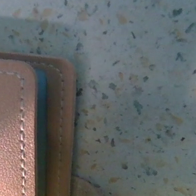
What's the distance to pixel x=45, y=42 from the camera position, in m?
about 0.081 metres
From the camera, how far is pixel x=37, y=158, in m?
about 0.079 metres
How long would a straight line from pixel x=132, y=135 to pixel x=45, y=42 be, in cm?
about 3.9 centimetres
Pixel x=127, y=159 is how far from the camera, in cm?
about 8.6 centimetres
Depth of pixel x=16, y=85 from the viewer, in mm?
about 69 millimetres
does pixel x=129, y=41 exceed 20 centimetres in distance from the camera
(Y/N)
N
